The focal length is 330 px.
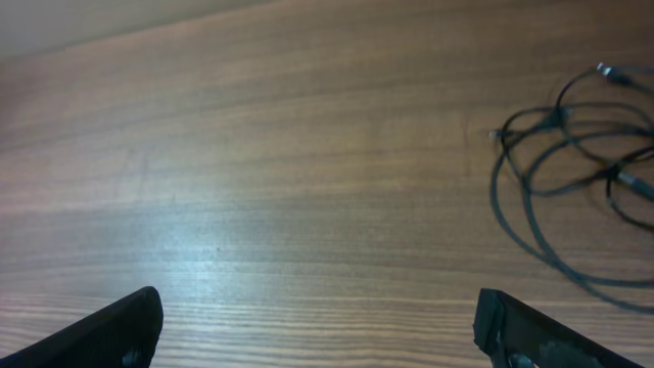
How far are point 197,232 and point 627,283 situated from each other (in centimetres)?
44.5

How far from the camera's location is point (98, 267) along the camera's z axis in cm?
43.0

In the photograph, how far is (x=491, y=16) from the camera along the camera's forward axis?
456mm

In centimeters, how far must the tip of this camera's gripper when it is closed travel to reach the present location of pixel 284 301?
27.7

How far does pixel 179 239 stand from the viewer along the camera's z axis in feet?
1.374

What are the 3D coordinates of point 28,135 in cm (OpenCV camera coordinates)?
(-53.3, -8.6, 59.2)

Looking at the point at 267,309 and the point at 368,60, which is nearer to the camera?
the point at 267,309

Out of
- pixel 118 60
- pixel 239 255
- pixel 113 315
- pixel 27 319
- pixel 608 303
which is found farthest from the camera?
pixel 118 60

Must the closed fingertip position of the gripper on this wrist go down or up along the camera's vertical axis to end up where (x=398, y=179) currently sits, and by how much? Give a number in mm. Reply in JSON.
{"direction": "up", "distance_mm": 39}

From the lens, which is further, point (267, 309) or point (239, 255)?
point (239, 255)

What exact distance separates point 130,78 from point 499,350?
2.244ft

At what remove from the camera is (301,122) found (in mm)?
454

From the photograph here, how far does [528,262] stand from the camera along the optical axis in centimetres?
31.3

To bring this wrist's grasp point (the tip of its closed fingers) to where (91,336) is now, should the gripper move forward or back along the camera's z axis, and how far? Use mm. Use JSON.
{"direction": "back", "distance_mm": 28}

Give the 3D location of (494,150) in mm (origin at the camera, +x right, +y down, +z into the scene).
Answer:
(191, -36, 370)

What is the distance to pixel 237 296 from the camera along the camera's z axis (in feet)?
1.205

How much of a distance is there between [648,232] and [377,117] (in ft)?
0.955

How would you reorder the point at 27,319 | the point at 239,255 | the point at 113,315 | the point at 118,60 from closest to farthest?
the point at 113,315 → the point at 239,255 → the point at 27,319 → the point at 118,60

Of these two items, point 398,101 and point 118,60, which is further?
point 118,60

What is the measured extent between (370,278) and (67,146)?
0.545m

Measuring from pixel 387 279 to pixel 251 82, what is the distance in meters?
0.355

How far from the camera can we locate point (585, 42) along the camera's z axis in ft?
1.319

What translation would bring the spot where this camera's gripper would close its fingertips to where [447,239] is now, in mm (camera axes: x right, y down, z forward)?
(127, 24, 246)

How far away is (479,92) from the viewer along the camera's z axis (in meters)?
0.407

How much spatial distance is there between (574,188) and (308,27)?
0.432 metres

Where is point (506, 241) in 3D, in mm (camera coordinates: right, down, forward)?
(181, 58, 326)

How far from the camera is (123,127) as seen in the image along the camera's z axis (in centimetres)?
53.9
